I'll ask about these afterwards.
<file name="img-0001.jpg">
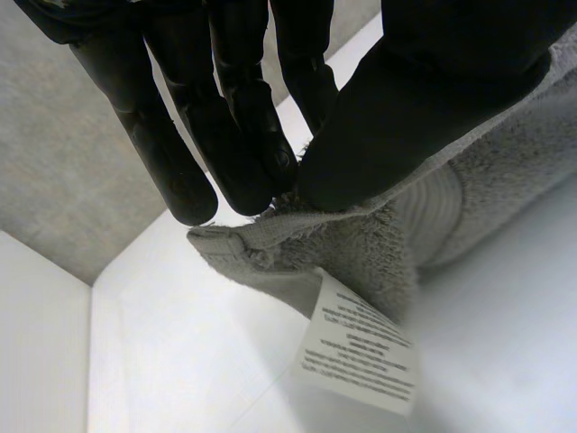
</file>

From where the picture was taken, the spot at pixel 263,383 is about 32.3 cm away.
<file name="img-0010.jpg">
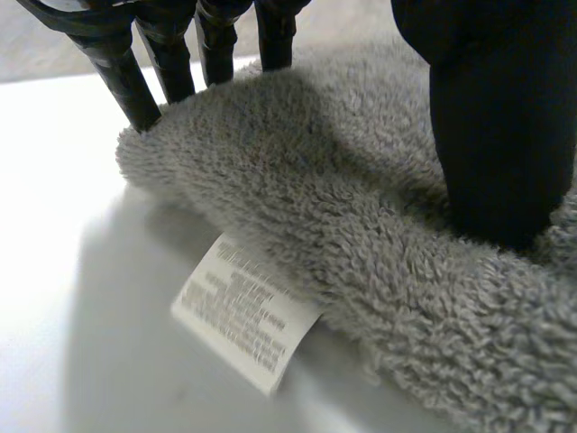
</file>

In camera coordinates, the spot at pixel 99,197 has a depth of 32.7 cm.
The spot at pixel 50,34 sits 50.4 cm from the camera.
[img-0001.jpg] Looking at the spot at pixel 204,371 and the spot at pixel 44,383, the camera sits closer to the spot at pixel 204,371.
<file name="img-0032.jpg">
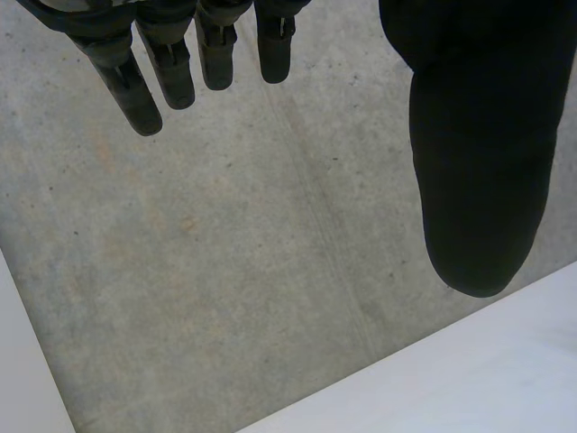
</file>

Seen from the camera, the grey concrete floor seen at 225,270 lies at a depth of 69.5 cm.
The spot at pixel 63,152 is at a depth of 65.3 cm.
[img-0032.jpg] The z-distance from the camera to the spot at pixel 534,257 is 81.4 cm.
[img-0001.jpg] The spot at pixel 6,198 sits 62.3 cm from the camera.
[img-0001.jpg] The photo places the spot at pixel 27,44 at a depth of 56.8 cm.
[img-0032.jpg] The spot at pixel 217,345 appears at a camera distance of 68.7 cm.
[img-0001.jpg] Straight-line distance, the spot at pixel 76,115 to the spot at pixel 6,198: 19.0 cm.
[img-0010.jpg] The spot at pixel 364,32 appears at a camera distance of 74.4 cm.
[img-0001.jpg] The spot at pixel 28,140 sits 61.0 cm from the camera.
